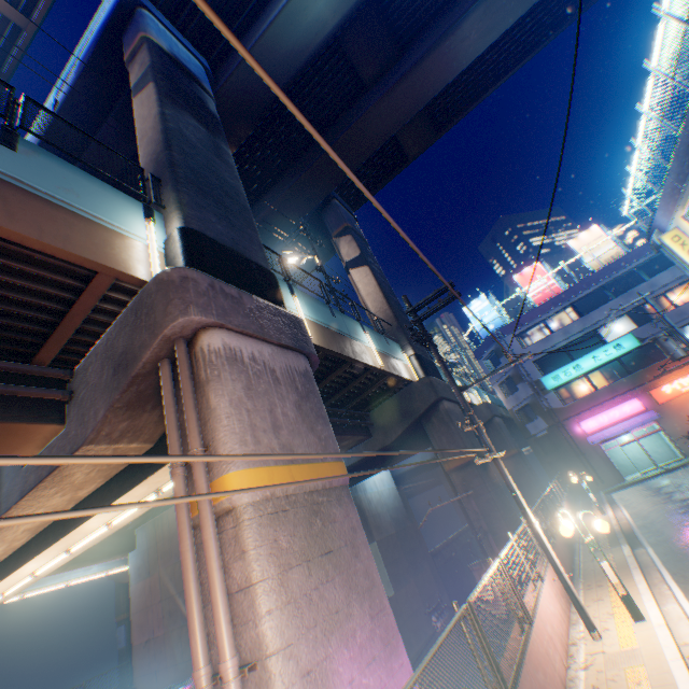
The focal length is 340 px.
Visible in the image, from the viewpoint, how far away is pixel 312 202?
81.2 feet

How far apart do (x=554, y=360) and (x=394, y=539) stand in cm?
2143

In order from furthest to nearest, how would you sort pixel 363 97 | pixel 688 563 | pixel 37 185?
pixel 363 97 > pixel 688 563 > pixel 37 185

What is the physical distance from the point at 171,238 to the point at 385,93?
18580mm

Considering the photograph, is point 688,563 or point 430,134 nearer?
point 688,563

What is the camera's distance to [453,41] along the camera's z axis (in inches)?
755

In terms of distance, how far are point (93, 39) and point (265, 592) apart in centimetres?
2199

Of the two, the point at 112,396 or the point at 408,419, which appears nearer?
the point at 112,396

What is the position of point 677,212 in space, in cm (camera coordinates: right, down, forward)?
(1709, -677, 1767)

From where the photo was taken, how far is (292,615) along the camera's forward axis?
4.71 metres

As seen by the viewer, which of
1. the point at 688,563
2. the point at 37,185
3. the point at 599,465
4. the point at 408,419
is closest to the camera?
the point at 37,185

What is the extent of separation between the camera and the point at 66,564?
744 inches

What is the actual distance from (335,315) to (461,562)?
113ft

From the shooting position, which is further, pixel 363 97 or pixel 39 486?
pixel 363 97

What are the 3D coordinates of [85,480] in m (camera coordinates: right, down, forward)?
(-6.28, 3.30, 8.35)

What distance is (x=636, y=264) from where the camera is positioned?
29.5 meters

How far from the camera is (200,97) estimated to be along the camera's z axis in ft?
45.8

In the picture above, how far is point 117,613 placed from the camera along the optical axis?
92.4 feet

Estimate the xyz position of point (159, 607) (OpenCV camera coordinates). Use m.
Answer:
(-10.44, 14.89, 19.48)

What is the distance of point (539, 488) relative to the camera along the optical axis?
2716 centimetres

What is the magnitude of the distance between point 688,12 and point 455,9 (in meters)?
11.6

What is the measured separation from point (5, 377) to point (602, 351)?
3653 centimetres

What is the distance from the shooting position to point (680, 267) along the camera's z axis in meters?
19.9
